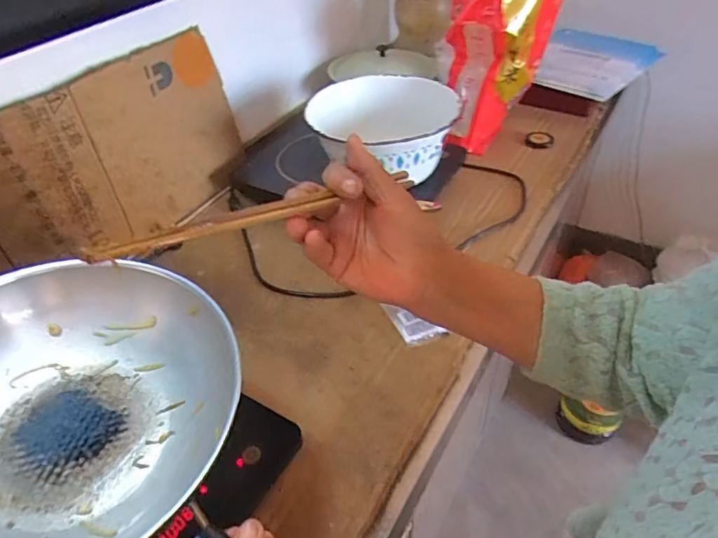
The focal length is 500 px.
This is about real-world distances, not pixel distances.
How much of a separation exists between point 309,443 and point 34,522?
0.854 feet

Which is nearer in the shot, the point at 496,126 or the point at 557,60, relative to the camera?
the point at 496,126

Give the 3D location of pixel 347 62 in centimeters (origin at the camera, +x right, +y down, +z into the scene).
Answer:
(-2.8, -50.0, 120.8)

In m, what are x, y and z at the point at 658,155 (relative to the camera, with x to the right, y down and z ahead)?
(0.847, -0.322, 1.409)

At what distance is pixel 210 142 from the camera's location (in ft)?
3.13

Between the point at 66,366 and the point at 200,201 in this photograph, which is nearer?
the point at 66,366

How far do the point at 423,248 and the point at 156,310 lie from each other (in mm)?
345

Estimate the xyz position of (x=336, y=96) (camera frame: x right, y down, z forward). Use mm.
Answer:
(-40, -315, 910)

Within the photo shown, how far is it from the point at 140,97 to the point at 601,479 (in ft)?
4.68

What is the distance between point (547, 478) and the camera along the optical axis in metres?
1.34

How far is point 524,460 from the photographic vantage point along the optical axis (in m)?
1.34

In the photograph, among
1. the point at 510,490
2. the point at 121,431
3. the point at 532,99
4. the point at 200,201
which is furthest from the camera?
the point at 510,490

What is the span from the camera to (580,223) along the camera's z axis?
1652 mm

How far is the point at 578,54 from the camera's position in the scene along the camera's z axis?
1136mm

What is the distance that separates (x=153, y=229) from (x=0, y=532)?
1.800ft

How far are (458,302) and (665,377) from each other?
0.14 m

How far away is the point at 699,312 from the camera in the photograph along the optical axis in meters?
0.29

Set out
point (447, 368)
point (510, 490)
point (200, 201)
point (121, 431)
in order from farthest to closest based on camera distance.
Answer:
point (510, 490)
point (200, 201)
point (447, 368)
point (121, 431)

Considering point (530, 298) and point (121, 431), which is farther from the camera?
point (121, 431)

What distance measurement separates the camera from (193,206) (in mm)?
938

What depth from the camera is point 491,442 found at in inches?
52.61

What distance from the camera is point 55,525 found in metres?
0.42

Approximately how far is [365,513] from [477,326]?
247 mm
